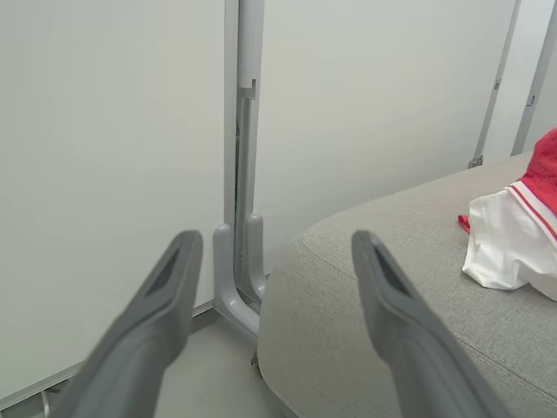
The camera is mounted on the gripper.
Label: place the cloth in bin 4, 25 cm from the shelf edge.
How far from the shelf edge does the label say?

The label says 25 cm from the shelf edge.

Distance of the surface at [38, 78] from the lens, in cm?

47.3

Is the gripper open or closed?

The gripper is open.

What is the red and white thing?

It looks like a piece of cloth, possibly a garment.

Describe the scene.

A rounded grey upholstered surface stands beside large white panels with grey frames and supports. A red and white cloth lies on it at the right. Two grey gripper fingers reach in from the bottom of the view.

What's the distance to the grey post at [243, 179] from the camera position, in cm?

75.4

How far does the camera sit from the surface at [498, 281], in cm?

38.0

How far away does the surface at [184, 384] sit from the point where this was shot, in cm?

69.9

